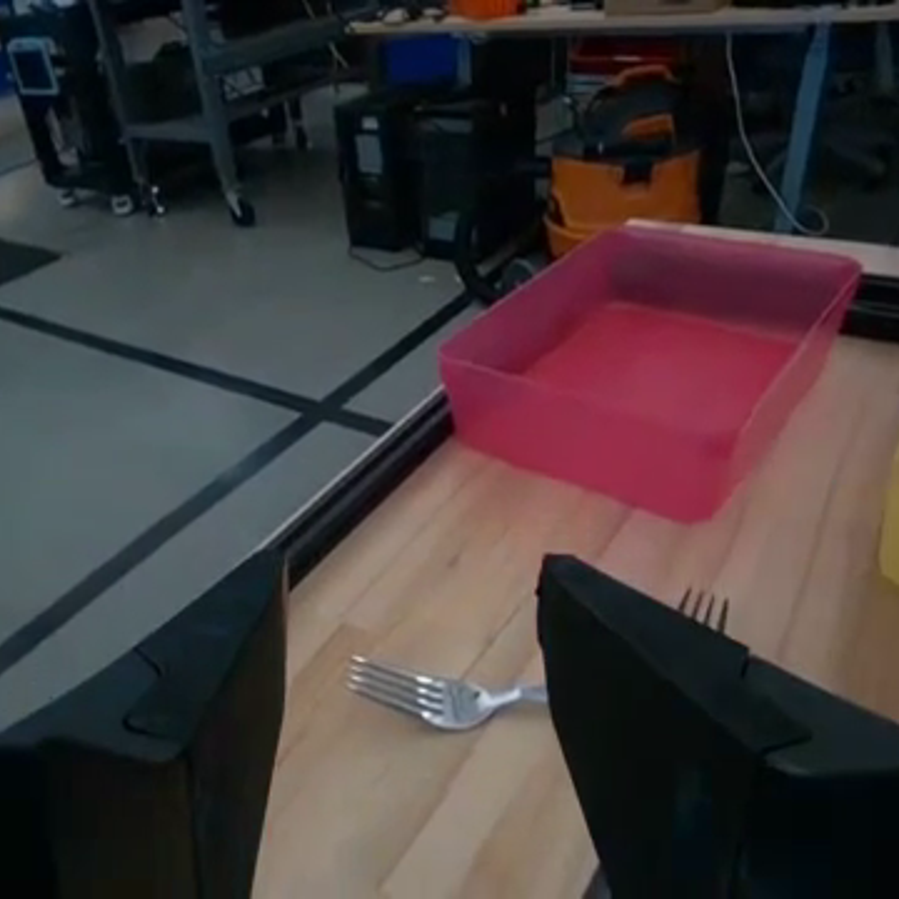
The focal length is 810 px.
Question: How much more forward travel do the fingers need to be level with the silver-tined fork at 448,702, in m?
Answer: 0.209 m

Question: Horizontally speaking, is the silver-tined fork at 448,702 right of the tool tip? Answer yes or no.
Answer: yes

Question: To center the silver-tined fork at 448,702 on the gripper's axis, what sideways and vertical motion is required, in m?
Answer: right 0.030 m, down 0.174 m

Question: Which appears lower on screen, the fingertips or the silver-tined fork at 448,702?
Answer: the silver-tined fork at 448,702

